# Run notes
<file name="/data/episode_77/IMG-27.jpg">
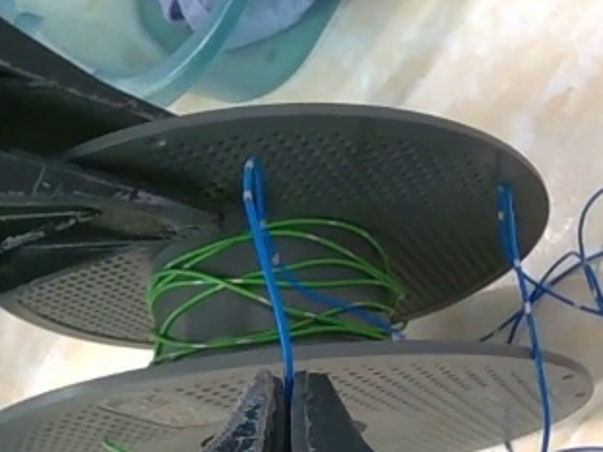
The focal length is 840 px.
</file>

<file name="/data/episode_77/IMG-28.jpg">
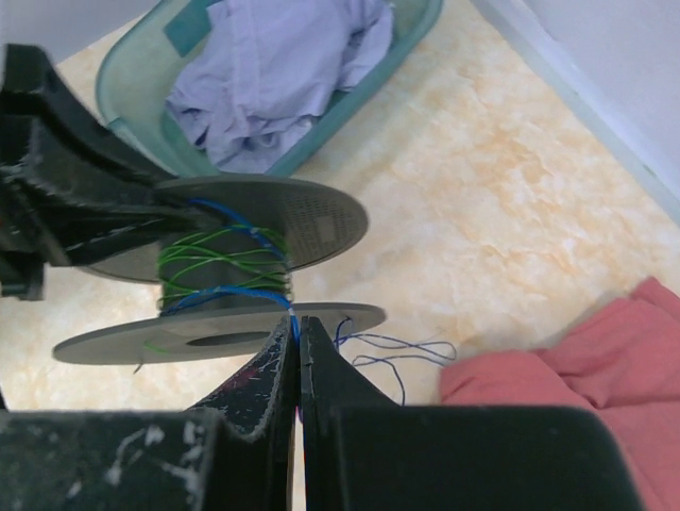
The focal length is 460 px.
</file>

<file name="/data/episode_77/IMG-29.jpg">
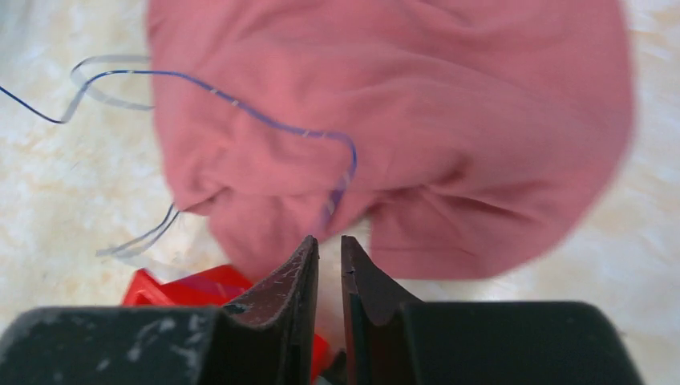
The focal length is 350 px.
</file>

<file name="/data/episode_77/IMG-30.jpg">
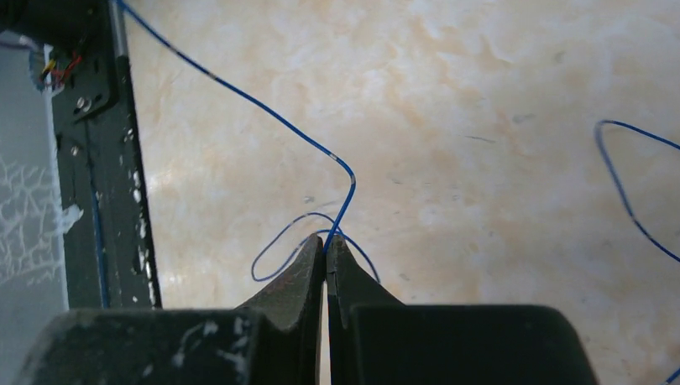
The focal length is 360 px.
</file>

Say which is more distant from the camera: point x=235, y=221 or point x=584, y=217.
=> point x=235, y=221
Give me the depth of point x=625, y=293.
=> approx. 18.1 centimeters
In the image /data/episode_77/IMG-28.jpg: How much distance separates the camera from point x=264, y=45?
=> approx. 47.0 centimeters
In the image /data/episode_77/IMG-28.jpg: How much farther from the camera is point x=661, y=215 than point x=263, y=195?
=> approx. 25.7 centimeters
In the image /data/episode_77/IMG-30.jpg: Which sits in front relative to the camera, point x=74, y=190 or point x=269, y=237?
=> point x=269, y=237
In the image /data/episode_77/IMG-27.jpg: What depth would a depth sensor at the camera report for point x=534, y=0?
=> approx. 37.5 centimeters
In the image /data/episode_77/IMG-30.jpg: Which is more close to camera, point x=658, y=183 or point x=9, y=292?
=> point x=658, y=183
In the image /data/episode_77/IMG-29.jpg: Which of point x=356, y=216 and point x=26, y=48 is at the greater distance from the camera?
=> point x=26, y=48
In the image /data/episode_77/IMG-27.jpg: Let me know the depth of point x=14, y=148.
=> approx. 24.1 centimeters
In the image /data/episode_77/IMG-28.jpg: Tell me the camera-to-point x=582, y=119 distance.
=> approx. 52.7 centimeters
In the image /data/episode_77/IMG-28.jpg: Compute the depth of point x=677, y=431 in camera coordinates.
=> approx. 42.4 centimeters
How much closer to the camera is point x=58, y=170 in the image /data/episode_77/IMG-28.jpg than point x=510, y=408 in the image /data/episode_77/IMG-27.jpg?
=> 8.7 centimeters
